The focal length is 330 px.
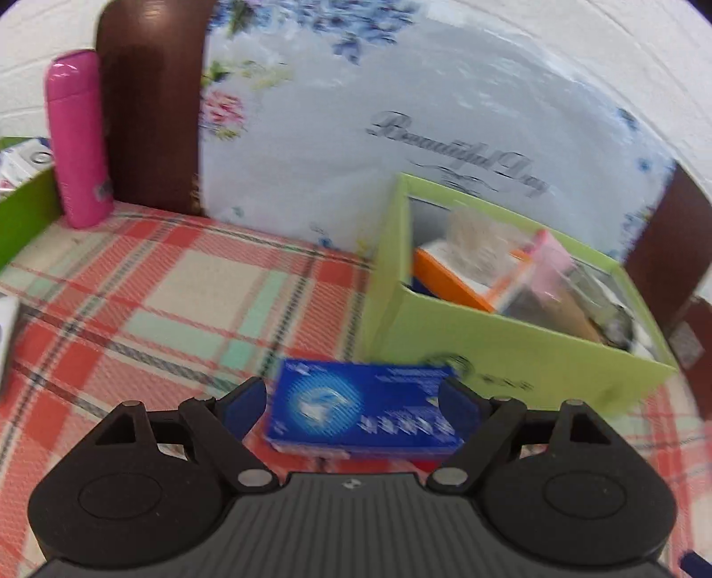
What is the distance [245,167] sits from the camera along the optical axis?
28.6cm

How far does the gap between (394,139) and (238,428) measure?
0.249m

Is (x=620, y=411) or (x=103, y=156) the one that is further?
(x=103, y=156)

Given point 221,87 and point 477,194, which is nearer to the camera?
point 221,87

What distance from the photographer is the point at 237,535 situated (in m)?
0.044

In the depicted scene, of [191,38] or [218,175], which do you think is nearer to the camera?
[191,38]

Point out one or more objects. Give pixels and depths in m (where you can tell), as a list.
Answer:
- green storage box (511, 351): 0.186 m
- blue carton (363, 411): 0.178 m
- small green tray (22, 213)
- pink bottle (76, 137)

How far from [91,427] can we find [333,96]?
0.988ft

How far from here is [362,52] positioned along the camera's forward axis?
0.208 m

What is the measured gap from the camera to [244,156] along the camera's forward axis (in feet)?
0.911

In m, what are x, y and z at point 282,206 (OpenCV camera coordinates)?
(-0.068, -0.094, 0.315)

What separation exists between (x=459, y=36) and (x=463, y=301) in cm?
21.1

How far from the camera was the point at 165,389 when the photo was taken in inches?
7.15

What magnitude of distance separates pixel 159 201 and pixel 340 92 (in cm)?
23.2

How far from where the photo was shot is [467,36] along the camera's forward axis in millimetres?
188

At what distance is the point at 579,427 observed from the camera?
0.075 meters

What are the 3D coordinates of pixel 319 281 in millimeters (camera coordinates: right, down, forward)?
(-27, -17, 285)

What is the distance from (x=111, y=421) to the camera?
7.4cm
